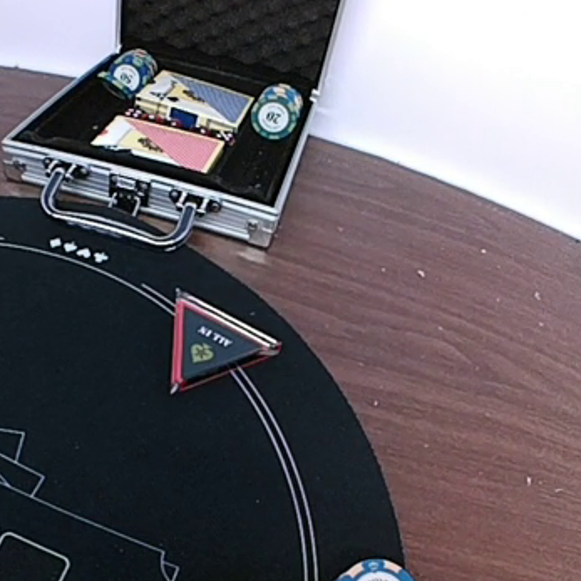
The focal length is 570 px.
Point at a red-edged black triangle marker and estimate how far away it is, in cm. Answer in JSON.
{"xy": [216, 344], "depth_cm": 31.2}
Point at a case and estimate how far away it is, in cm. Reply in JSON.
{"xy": [245, 37], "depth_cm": 45.5}
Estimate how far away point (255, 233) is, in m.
0.372
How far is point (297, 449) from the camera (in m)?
0.285
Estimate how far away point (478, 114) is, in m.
0.460
